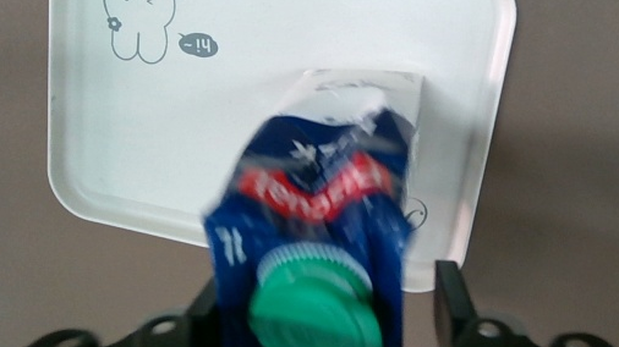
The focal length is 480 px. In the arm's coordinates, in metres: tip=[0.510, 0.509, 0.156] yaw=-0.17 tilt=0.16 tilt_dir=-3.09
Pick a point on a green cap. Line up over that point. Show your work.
Green cap: at (317, 323)
Where the gripper would land: (343, 283)
Error right in the image ≈ 0.007 m, ignoring height (the point only appears left of the landing spot because of the viewpoint)
Error up in the image ≈ 0.020 m, ignoring height (the point only appears below the landing spot because of the viewpoint)
Image right, in the arm's axes = (cos(yaw), sin(yaw)) = (cos(-0.17), sin(-0.17)) = (0.986, -0.169)
Image up, in the arm's axes = (-sin(yaw), cos(yaw)) = (0.169, 0.986)
Move = error right · image right + error up · image up = 0.007 · (0.986, -0.169) + 0.020 · (0.169, 0.986) = (0.010, 0.019) m
Goal = tip + move = (0.510, 0.509) + (0.010, 0.019) = (0.520, 0.528) m
Distance to move = √(0.010² + 0.019²) = 0.021 m
Lined up to begin with (within 0.02 m)? 0.021 ≥ 0.02, so no
